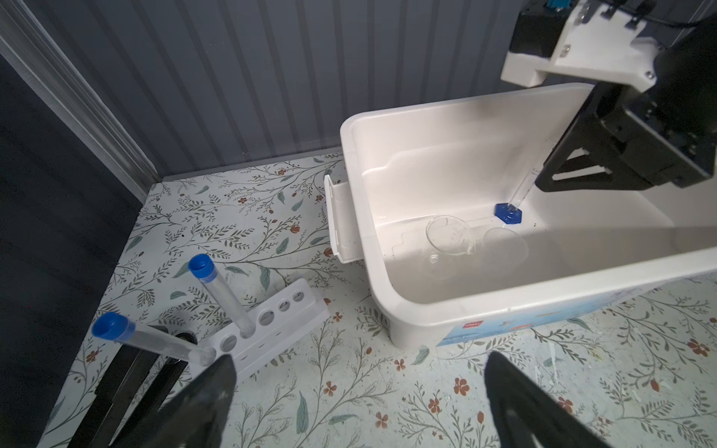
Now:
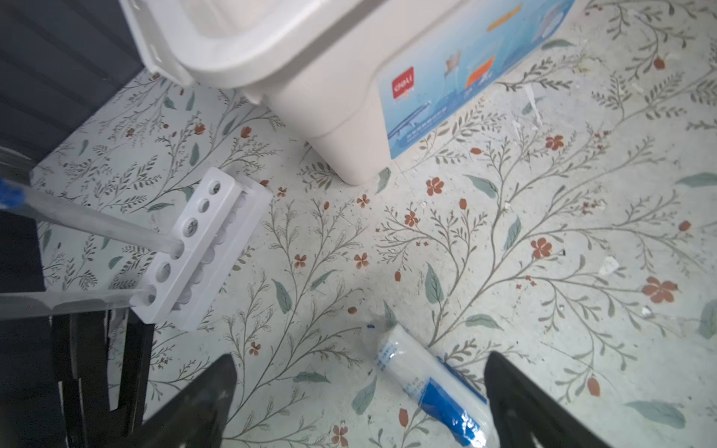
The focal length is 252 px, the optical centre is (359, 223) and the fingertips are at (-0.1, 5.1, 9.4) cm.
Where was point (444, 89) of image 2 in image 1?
[494, 329]
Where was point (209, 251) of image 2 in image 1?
[266, 340]
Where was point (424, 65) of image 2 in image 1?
[490, 321]
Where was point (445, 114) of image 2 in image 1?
[486, 336]
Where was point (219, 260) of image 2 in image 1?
[267, 349]
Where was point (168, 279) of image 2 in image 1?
[230, 351]
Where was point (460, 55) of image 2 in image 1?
[513, 321]
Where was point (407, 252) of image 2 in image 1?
[422, 436]
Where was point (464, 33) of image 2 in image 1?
[521, 316]
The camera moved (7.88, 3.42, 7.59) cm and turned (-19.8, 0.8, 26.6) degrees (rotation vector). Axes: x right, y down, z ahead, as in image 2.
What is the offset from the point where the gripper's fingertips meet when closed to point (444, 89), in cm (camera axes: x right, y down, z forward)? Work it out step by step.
Same point in image 1: (494, 329)
Lens distortion: small, but non-square pixels can throw off triangulation
Estimated depth ≈ 18.4 cm
Right of the camera ≈ 6.2 cm
Down from the camera ≈ -9.2 cm
From the fingertips = (right, down, depth) − fingertips = (6.2, -9.2, 18.4) − (-0.1, 5.1, 9.4) = (6.3, -14.3, 9.0) cm
Between the fingers? no
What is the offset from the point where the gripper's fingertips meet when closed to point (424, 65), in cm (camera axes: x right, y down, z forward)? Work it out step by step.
Same point in image 1: (490, 321)
Lens distortion: small, but non-square pixels can throw off triangulation
Estimated depth ≈ 15.1 cm
Right of the camera ≈ 3.9 cm
Down from the camera ≈ -8.9 cm
From the fingertips = (right, down, depth) − fingertips = (3.9, -8.9, 15.1) − (-0.1, 5.1, 9.4) = (4.0, -14.0, 5.7) cm
Between the fingers? no
